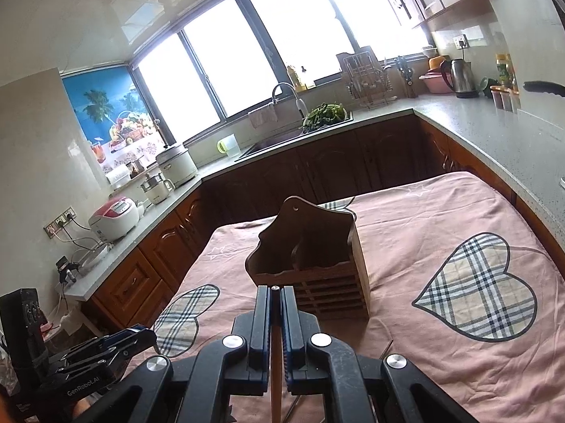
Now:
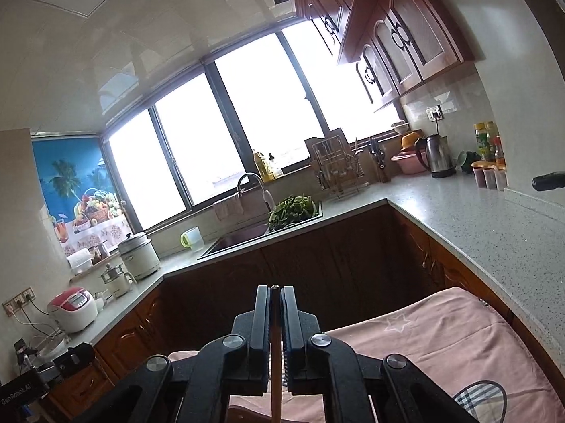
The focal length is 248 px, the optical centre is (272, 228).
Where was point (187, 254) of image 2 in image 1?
[224, 160]
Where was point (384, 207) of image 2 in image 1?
[410, 116]
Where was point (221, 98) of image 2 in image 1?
[251, 19]
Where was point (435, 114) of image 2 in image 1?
[461, 43]
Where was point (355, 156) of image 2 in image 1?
[384, 72]
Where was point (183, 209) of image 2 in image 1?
[218, 120]
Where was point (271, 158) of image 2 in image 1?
[303, 71]
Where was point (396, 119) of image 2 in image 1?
[426, 44]
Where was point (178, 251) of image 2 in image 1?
[214, 160]
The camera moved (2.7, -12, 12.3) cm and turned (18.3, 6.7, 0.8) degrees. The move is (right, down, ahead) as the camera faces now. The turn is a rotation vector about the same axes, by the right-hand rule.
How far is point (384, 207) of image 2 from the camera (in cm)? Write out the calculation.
Same point in image 1: (410, 116)
Lens distortion: too large to triangulate
Estimated depth ≈ 114.3 cm
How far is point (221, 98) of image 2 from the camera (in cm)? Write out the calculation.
Same point in image 1: (251, 19)
Lens distortion: too large to triangulate
Estimated depth ≈ 184.1 cm
